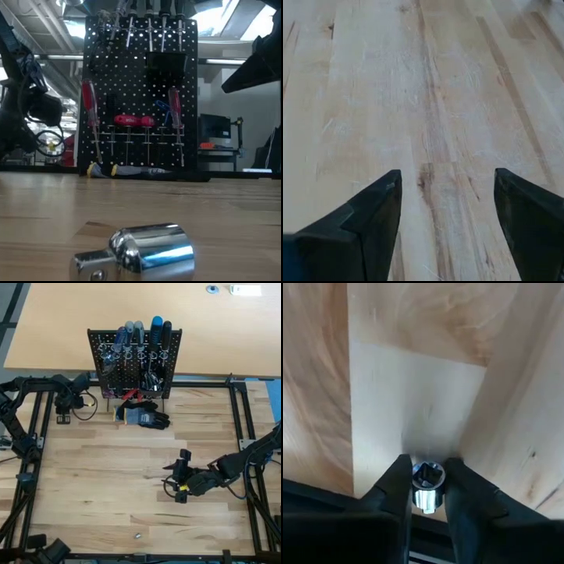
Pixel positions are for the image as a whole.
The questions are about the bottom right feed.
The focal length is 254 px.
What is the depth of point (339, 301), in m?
0.070
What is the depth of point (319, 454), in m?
0.118
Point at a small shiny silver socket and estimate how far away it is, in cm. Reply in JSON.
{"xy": [426, 477], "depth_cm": 9.9}
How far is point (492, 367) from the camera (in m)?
0.073
